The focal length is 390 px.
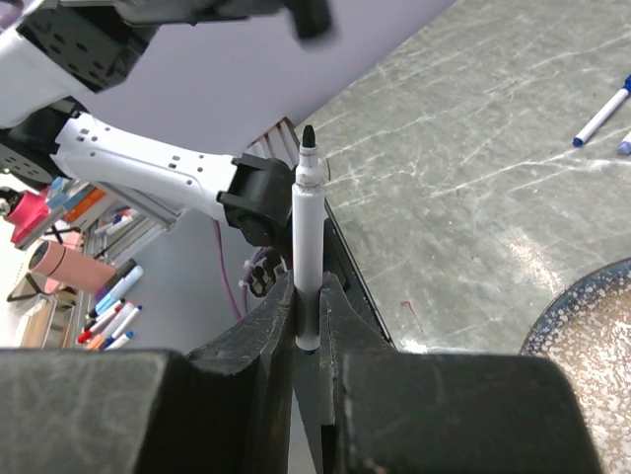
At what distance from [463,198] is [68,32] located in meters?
0.38

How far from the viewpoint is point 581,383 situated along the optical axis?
0.29 m

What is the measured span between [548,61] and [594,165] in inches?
6.59

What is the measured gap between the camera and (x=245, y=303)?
535mm

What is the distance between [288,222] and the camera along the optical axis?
17.58 inches

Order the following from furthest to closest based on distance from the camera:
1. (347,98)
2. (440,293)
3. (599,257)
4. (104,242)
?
1. (104,242)
2. (347,98)
3. (440,293)
4. (599,257)

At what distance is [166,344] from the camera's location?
0.59 m

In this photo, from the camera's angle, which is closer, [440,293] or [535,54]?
[440,293]

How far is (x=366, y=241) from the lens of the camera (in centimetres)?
48.2

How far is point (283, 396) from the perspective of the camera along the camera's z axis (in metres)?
0.08

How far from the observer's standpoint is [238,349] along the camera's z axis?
7.7cm

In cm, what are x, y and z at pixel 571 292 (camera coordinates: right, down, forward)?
(20.3, 4.7, 31.3)

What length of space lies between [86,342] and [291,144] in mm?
521

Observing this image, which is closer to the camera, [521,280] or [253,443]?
[253,443]

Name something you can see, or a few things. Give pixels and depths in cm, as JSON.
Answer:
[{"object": "plate", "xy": [592, 316], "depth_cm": 30.5}, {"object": "pen", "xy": [308, 217], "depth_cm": 11.1}]

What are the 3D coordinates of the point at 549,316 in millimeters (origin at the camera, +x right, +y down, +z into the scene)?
(185, 67, 314)

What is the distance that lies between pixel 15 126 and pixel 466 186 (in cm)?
48.0

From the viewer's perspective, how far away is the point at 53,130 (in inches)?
16.02
